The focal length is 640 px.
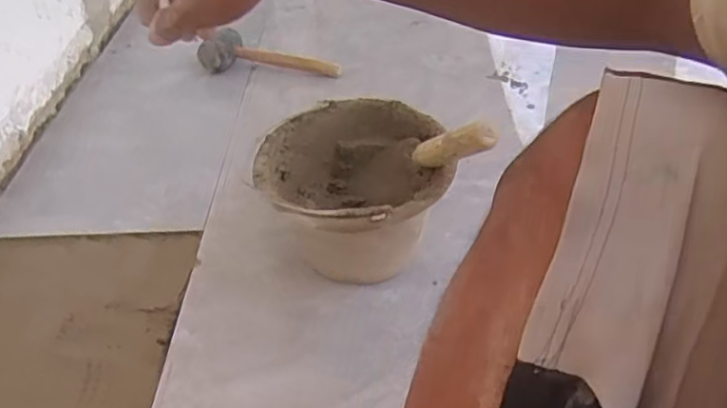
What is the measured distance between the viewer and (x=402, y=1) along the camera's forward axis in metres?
0.424

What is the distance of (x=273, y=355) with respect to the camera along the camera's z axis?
778 mm

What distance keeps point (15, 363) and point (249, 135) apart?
0.516m

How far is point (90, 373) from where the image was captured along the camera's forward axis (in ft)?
2.582

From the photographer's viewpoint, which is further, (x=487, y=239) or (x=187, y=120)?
(x=187, y=120)

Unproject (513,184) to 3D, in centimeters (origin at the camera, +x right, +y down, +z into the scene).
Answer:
(8.0, -1.0, 33.9)

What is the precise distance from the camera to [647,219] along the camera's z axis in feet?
0.930

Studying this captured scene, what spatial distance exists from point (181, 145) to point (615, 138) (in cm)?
97.4

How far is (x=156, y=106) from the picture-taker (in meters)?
1.283

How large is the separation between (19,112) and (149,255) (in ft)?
1.329

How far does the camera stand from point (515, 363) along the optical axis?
1.107ft

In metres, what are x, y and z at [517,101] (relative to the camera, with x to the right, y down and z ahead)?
(0.287, -0.191, 1.183)

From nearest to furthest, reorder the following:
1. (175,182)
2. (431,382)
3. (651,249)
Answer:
1. (651,249)
2. (431,382)
3. (175,182)

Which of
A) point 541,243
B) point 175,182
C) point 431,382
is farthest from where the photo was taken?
point 175,182

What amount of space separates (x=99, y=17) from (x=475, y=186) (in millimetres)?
952

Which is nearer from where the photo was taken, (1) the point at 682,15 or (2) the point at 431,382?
(1) the point at 682,15

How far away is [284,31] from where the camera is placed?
1394 mm

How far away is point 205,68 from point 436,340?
107.8 centimetres

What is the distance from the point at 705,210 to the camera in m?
0.274

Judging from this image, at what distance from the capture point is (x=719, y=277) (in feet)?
0.928

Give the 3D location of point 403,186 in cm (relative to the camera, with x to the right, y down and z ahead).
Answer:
(5.3, -2.3, 84.4)

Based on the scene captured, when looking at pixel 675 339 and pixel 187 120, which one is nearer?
pixel 675 339

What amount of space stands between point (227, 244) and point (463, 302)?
0.606 m
